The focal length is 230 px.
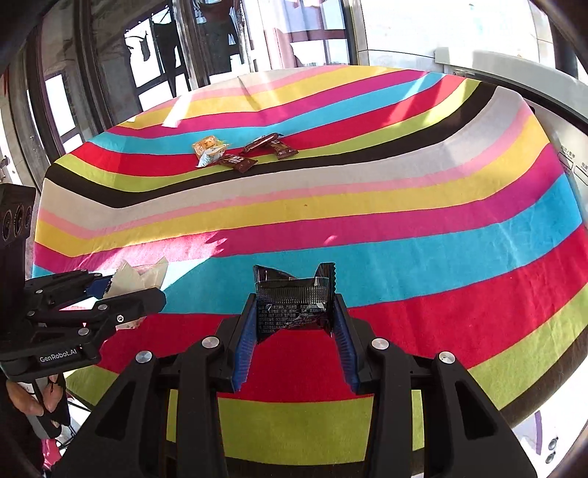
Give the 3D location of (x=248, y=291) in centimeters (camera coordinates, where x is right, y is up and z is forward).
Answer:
(-3.8, -3.9, 18.2)

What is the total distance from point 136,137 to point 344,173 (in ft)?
1.733

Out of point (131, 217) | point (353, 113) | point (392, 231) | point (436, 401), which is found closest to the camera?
point (436, 401)

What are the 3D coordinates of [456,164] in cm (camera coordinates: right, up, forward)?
(23.3, 11.5, 25.2)

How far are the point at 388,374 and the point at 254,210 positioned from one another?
235mm

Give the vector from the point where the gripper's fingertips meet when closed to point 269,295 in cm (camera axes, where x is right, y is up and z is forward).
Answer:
(-1.4, 1.2, -2.2)

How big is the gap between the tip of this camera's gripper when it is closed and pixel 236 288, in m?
0.076

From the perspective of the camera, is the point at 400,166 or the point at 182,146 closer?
the point at 400,166

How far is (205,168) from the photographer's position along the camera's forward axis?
410 millimetres

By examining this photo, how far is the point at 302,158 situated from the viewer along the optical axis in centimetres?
36.3

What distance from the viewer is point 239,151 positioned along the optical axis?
0.433 m

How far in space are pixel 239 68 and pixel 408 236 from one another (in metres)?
1.892

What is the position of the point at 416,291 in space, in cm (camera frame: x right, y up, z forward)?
(9.6, -3.7, 15.7)

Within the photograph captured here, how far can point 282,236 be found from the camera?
22.4cm

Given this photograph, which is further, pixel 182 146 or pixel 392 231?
pixel 182 146

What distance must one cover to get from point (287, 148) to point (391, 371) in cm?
38.4

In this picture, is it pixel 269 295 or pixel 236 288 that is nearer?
pixel 269 295

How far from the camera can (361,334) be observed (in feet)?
0.282

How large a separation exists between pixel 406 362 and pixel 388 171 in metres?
0.283

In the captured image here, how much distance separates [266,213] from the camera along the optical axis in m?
0.258

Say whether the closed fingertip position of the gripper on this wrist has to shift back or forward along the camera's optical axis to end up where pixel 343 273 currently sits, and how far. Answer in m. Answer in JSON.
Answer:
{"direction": "forward", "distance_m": 0.052}

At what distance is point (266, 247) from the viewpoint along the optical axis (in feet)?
0.711

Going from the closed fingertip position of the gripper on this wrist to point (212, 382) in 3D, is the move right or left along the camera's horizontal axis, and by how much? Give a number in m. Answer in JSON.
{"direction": "left", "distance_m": 0.029}

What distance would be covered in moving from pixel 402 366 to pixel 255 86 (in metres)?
0.563

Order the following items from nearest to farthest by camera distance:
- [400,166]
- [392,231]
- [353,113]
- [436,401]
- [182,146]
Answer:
[436,401]
[392,231]
[400,166]
[353,113]
[182,146]

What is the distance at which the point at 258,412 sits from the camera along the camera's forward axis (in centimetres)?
11.1

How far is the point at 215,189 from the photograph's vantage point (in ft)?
1.074
